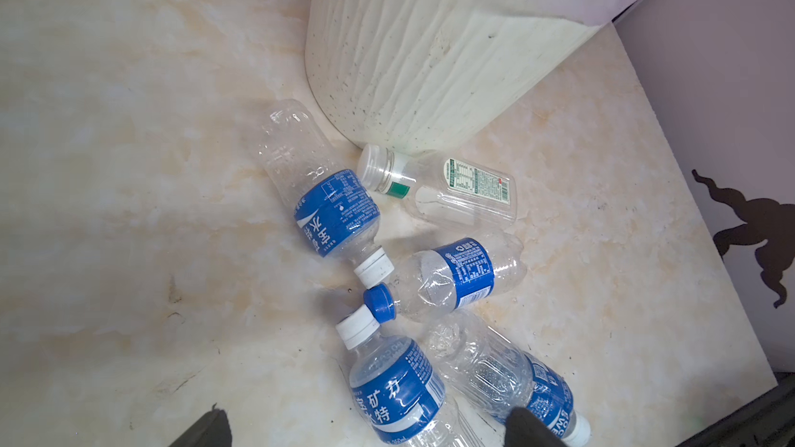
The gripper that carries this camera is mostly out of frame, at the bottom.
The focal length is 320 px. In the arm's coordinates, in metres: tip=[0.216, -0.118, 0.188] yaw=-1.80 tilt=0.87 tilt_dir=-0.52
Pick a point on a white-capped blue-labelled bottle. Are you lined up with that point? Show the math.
White-capped blue-labelled bottle: at (401, 401)
Spot straight below the gripper: (288, 397)
Offset right in the picture: about 0.072 m
Offset up in the picture: about -0.002 m
Picture right, in the arm's axes = (cos(yaw), sin(yaw)) = (cos(-1.80), sin(-1.80)) = (-0.227, -0.974)
Picture up, in the arm's axes = (-sin(yaw), cos(yaw)) = (0.974, -0.227)
Move = offset right * picture right + offset up * picture up = 0.072 * (-0.227, -0.974) + (-0.002) * (0.974, -0.227) = (-0.018, -0.070) m
Goal = tip + move = (0.216, -0.118) + (-0.018, -0.070) = (0.198, -0.188) m
Length of the move = sqrt((-0.018)^2 + (-0.070)^2) = 0.072 m
Lined up (within 0.02 m)? 0.072 >= 0.02, so no
